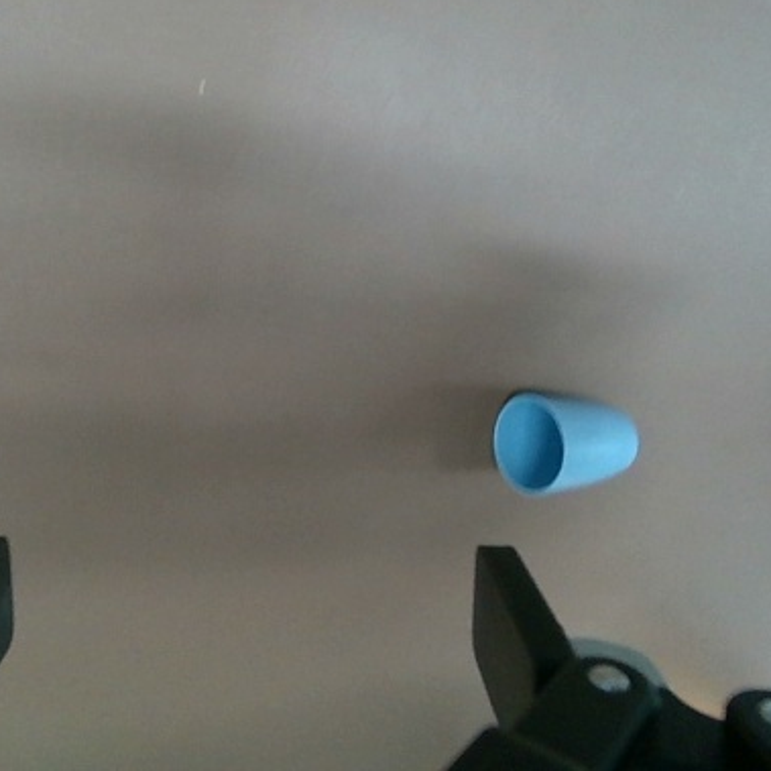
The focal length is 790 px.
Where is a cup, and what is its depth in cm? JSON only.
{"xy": [560, 444], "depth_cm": 63.5}
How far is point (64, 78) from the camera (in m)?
0.461
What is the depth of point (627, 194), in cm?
65.6
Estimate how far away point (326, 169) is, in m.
0.543
